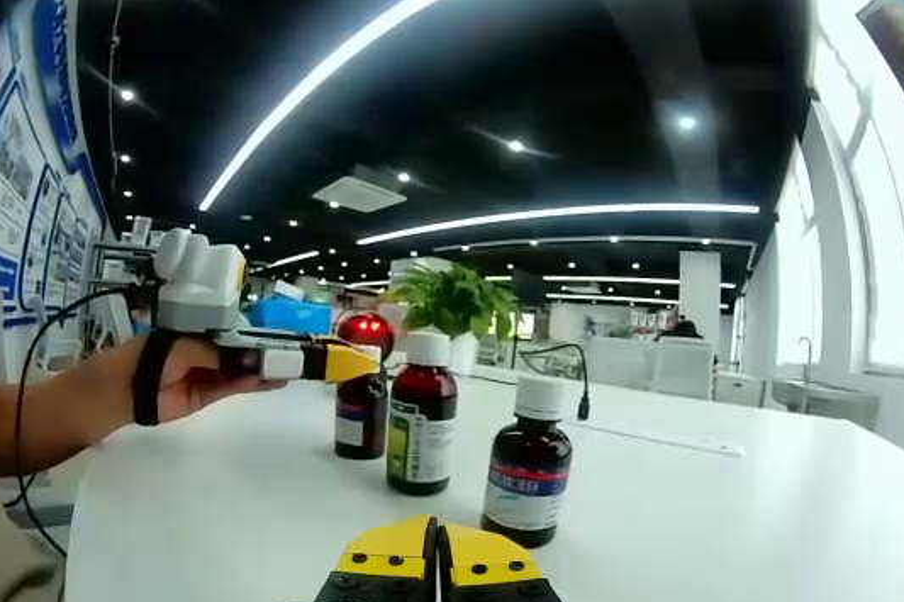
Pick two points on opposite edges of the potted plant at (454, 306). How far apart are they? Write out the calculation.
Real span: about 27.2 cm
Opposite edges: (414, 268), (484, 333)
Span in pixels = sqrt((484 - 414)^2 + (333 - 268)^2) = 96 px
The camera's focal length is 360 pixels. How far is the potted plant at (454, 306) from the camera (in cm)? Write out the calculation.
Depth = focal length * real span / span in pixels = 360 * 27.2 / 96 = 102.0 cm
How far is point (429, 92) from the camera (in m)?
2.40
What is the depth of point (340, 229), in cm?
523.7
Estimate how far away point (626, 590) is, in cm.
13.6
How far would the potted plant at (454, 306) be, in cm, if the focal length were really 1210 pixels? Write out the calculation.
Depth = focal length * real span / span in pixels = 1210 * 27.2 / 96 = 342.8 cm
